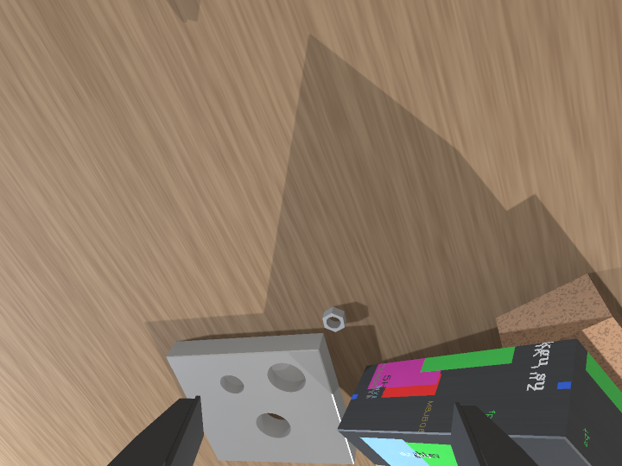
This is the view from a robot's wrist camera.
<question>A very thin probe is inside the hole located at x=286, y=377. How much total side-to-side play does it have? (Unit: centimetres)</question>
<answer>1.9</answer>
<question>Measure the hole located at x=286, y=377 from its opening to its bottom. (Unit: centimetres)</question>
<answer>0.7</answer>
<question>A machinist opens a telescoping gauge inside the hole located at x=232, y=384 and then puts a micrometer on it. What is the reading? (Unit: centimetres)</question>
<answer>1.3</answer>
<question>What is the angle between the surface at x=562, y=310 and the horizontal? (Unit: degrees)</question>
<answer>90</answer>
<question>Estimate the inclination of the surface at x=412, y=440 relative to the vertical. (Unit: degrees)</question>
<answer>68</answer>
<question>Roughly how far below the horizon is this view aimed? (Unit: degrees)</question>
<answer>59</answer>
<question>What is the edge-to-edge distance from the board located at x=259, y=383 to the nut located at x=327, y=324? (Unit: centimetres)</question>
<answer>0.8</answer>
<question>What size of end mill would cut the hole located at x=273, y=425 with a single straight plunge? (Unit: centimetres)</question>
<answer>1.9</answer>
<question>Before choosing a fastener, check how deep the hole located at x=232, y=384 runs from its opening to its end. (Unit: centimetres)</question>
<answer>0.6</answer>
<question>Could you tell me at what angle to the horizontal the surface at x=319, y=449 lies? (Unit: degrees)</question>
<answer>0</answer>
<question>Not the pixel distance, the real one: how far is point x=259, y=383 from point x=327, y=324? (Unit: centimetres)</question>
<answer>5.1</answer>
